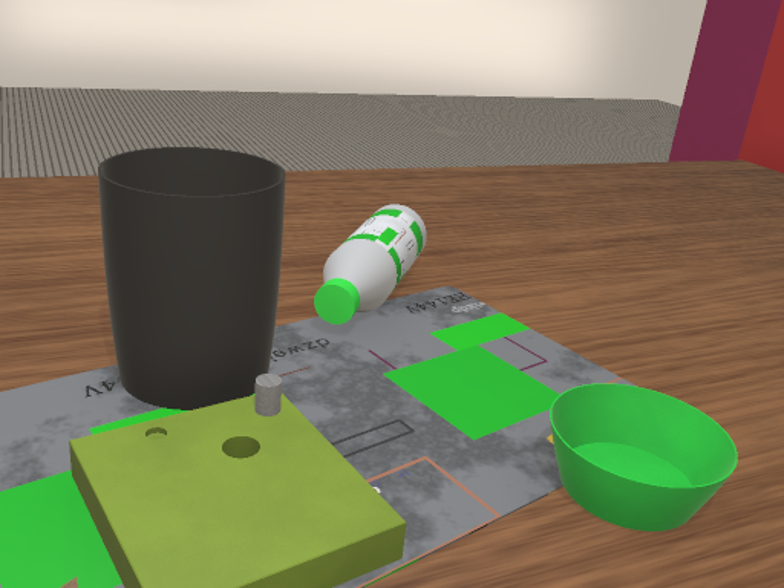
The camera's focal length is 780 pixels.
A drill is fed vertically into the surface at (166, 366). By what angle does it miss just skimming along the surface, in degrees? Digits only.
5
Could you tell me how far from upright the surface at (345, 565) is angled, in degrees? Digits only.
0
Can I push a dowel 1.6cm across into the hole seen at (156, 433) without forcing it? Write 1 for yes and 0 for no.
0
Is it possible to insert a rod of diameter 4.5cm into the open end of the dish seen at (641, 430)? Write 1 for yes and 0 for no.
1
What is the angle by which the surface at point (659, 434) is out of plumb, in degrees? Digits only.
20
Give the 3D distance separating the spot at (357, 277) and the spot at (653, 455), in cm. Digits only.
23.1
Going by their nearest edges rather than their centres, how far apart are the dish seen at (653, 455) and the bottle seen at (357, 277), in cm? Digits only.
16.4
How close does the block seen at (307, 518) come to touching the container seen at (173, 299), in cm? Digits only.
2.5
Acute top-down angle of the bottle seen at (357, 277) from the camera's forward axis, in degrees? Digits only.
13
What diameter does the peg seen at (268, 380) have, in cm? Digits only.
1.4
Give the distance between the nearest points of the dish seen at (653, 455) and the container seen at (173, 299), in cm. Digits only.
17.1
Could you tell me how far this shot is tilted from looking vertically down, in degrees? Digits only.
66
